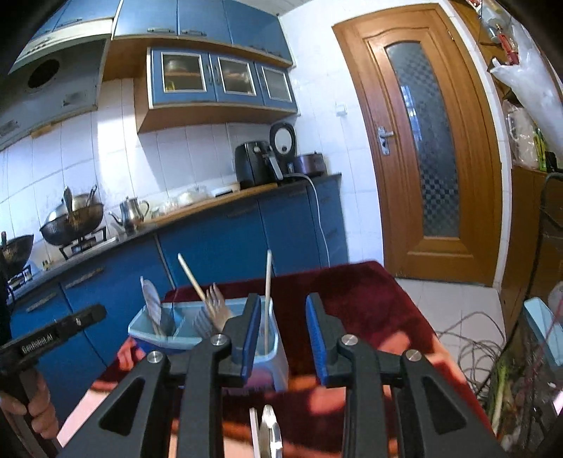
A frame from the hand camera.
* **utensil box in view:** True.
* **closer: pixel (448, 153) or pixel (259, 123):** pixel (448, 153)
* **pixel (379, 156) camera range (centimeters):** 118
